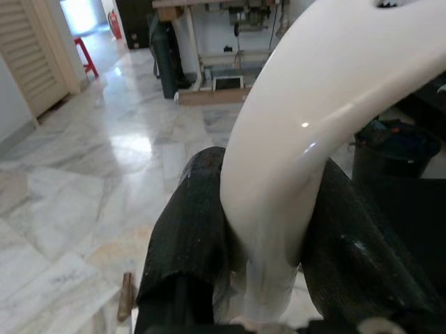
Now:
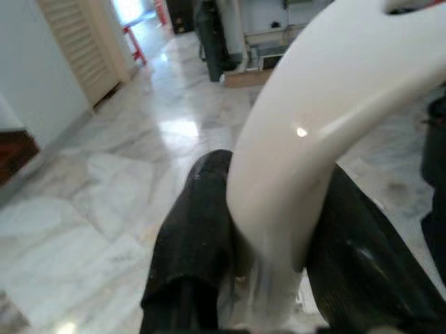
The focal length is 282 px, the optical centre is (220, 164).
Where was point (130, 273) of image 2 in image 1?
[74, 293]
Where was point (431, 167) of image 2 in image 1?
[359, 183]
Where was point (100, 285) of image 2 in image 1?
[38, 309]
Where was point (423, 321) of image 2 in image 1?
on the gripper
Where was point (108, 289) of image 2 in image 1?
[47, 313]
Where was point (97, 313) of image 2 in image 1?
out of view
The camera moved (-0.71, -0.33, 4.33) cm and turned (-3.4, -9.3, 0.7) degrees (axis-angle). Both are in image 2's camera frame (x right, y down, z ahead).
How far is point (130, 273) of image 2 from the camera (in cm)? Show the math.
Match in image 1: (74, 293)
Lens distortion: small
With the camera's turn undone = (74, 293) rotated by (3.4, 9.3, -0.7) degrees = (132, 267)
Parallax in y = 267 − 273 = -6 px, too small to triangulate
Estimated depth ≈ 101.8 cm
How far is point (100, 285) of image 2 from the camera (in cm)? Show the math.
Match in image 1: (38, 309)
Lens distortion: small
With the camera's turn undone = (38, 309) rotated by (3.4, 9.3, -0.7) degrees = (102, 279)
Parallax in y = 279 − 285 = -6 px, too small to triangulate
Estimated depth ≈ 100.4 cm
